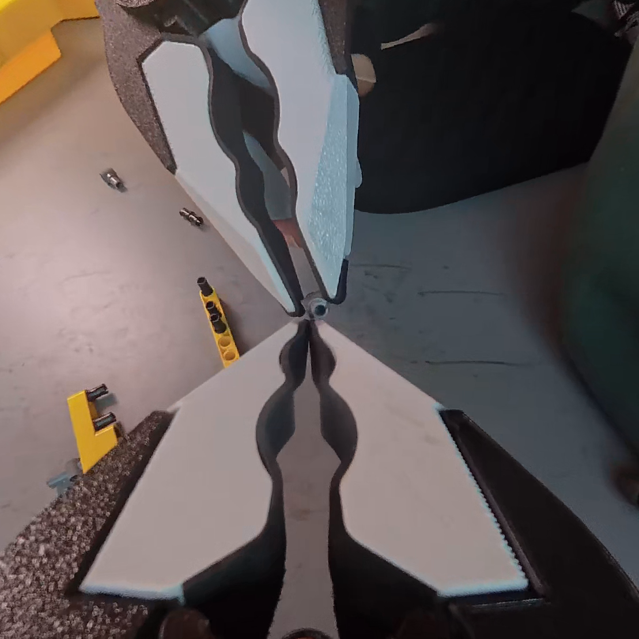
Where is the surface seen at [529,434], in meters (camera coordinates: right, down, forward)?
(0.079, 0.045, 0.172)

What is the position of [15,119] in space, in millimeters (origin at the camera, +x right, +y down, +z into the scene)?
(-226, -142, 364)

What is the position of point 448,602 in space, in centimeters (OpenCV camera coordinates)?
(1.7, 3.9, 5.9)

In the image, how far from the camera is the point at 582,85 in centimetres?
25.7

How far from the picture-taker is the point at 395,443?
87 millimetres

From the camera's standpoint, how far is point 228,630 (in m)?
0.066

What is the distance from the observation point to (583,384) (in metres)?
0.181

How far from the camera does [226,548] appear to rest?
0.065m

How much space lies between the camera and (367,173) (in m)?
0.247

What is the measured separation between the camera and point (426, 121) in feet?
0.850

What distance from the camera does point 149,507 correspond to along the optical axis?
72 millimetres

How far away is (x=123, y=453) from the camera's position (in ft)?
0.273
